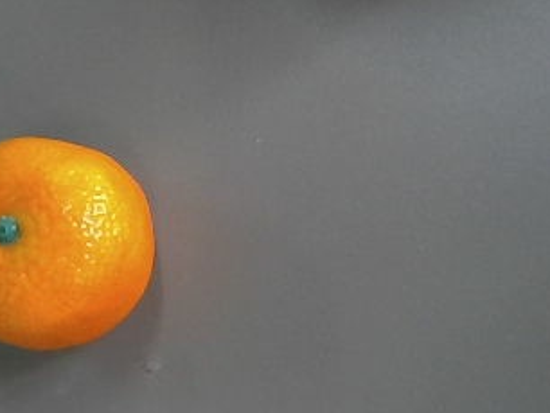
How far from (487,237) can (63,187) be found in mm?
142

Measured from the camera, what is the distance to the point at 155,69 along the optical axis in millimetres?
324

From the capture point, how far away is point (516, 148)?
11.33 inches

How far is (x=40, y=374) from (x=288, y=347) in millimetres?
93

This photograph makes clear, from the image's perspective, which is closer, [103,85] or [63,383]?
[63,383]

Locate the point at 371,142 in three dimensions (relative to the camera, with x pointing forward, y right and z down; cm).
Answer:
(29.9, 3.5, -2.3)

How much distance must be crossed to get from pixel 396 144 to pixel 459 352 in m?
0.076

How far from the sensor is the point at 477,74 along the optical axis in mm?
297

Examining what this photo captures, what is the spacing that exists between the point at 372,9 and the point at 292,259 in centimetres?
9.9

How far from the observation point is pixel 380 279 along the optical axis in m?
0.288

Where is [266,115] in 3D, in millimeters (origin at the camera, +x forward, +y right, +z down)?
(310, -3, -34)

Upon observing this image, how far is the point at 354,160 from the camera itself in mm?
299

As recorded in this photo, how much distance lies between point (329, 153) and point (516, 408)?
0.108 metres

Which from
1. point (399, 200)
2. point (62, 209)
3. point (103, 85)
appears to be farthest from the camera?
point (103, 85)

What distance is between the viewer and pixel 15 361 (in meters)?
0.308

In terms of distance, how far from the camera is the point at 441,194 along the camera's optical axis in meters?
0.290

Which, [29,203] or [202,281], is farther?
[202,281]

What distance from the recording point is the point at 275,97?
1.019 ft

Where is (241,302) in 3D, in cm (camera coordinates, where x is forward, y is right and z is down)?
(29.6, -1.2, 3.4)

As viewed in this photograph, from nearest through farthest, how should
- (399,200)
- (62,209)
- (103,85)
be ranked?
(62,209)
(399,200)
(103,85)

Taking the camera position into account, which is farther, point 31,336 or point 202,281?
point 202,281

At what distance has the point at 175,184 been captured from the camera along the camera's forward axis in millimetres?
312
